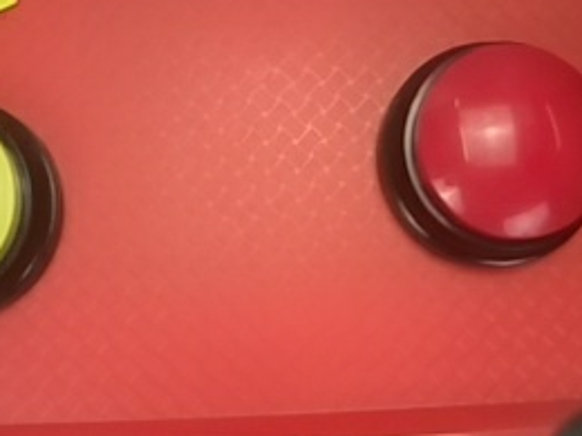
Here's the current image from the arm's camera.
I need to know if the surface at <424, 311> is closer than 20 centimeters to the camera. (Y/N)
N

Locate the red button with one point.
<504, 144>

